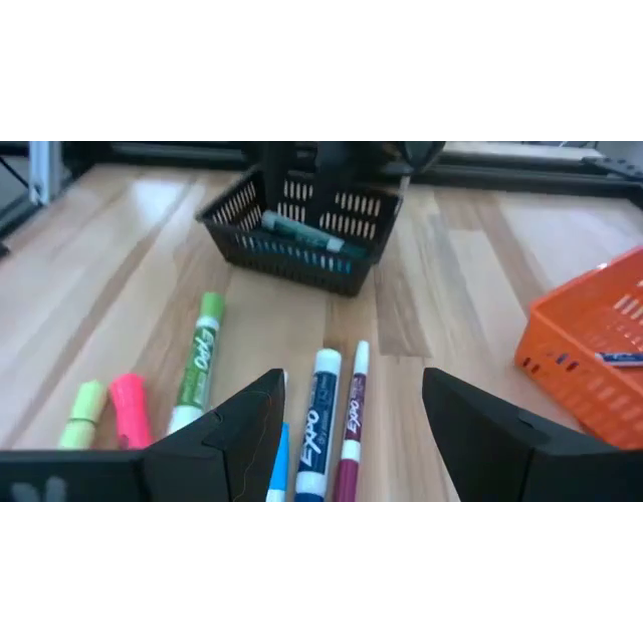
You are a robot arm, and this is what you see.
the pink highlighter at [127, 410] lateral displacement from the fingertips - left: 12.7 cm
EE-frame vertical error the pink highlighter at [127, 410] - down: 6.0 cm
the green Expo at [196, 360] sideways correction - left: 9.4 cm
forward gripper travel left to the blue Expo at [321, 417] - 6.7 cm
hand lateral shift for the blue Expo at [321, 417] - left: 1.2 cm
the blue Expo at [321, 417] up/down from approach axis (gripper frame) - down: 6.5 cm
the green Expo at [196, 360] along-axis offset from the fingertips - 9.7 cm
